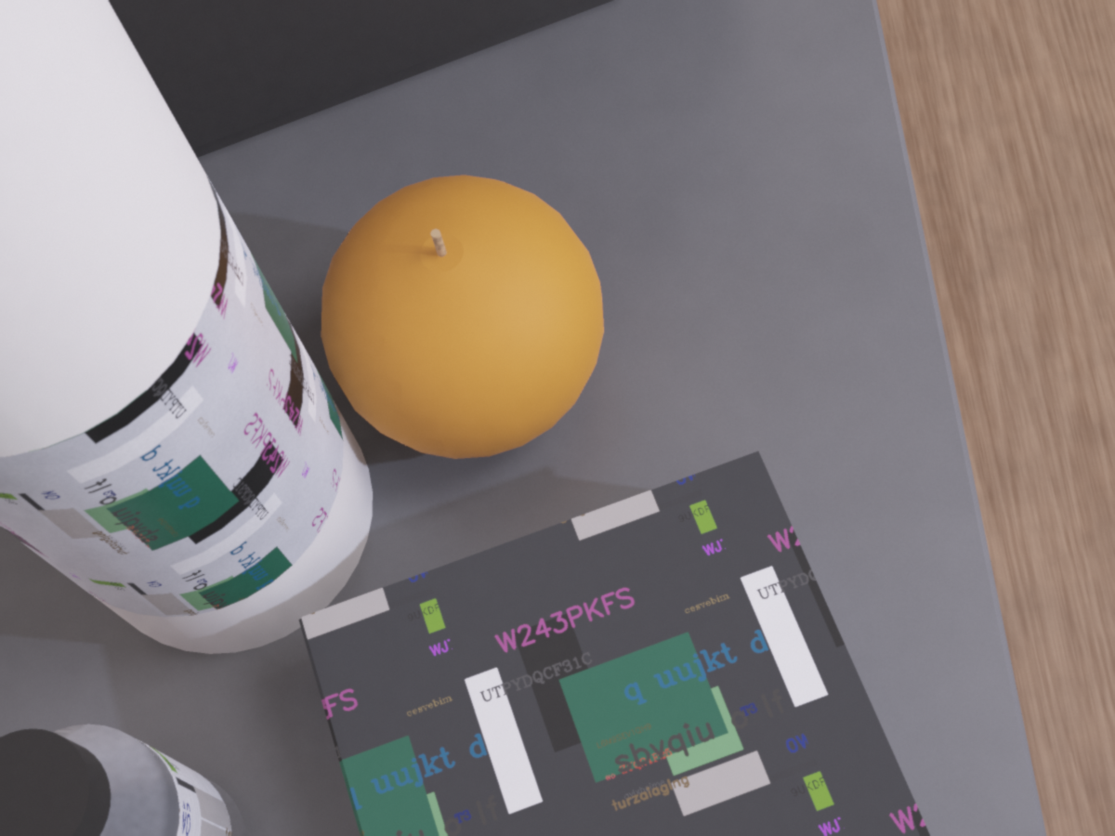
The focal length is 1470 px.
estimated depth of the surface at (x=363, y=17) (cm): 47
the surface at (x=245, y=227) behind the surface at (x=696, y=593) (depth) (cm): 10
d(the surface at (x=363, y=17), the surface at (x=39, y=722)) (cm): 24
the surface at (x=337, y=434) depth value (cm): 41
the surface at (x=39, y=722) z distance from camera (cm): 43
